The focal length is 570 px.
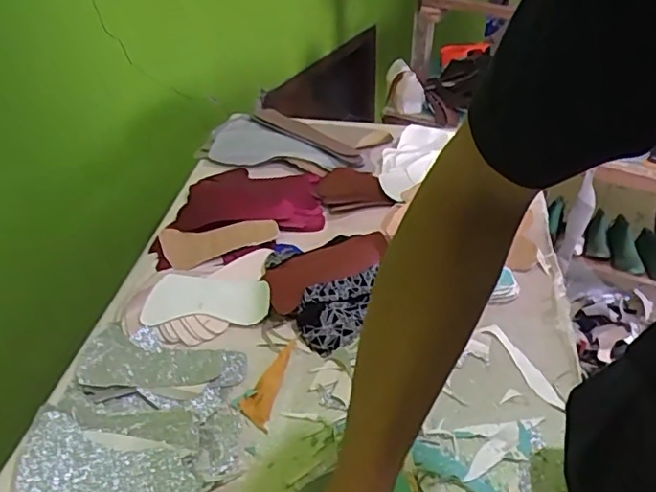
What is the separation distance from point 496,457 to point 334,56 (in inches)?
56.60

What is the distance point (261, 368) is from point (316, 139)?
47.4 cm

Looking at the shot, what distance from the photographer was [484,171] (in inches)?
15.20

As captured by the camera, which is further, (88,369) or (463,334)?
(88,369)

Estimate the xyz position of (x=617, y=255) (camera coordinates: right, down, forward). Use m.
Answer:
(0.833, 0.026, 1.590)

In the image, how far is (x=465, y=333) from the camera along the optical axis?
406mm

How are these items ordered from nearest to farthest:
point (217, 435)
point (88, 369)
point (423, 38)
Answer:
point (217, 435) → point (88, 369) → point (423, 38)

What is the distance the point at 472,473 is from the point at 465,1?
122.6cm

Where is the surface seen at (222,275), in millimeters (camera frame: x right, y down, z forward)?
(-142, 40, 788)

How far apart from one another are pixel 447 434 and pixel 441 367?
242 mm

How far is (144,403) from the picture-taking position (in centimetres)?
64.1

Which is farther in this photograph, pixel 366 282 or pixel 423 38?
pixel 423 38

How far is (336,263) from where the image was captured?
780mm

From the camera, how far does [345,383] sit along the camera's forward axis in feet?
2.191

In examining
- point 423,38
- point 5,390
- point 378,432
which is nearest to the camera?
point 378,432

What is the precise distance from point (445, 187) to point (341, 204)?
53.4 centimetres

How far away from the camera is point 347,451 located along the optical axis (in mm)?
394

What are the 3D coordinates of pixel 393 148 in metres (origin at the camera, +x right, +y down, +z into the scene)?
(0.119, -0.177, 1.037)

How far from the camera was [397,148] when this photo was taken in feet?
3.384

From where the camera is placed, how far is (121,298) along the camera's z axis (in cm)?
77.0

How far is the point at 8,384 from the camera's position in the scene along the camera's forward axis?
4.037 ft

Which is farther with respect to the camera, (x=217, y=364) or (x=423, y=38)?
(x=423, y=38)

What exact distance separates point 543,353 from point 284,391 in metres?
0.326
